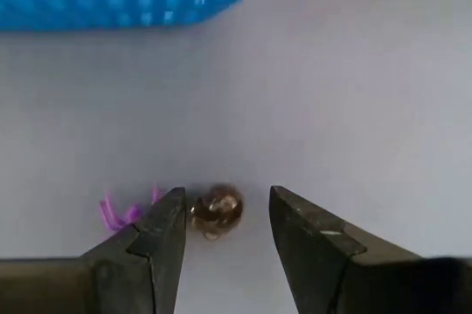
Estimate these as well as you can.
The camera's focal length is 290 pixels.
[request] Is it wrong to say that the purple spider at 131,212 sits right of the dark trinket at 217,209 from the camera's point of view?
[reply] Yes
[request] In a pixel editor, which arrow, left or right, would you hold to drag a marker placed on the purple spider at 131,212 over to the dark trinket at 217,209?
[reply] Right
